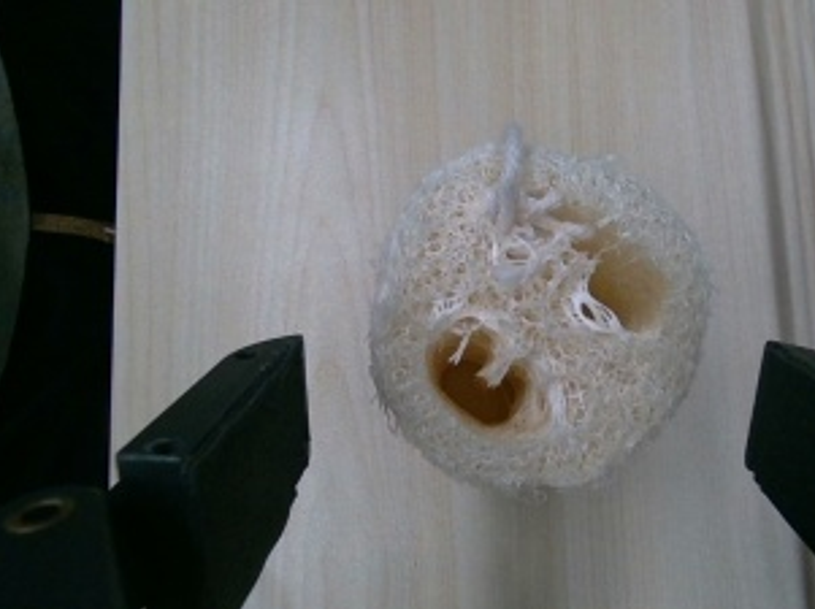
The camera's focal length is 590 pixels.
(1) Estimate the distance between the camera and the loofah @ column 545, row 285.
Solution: 9.9 centimetres
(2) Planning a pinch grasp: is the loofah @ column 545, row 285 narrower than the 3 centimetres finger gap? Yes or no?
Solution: No
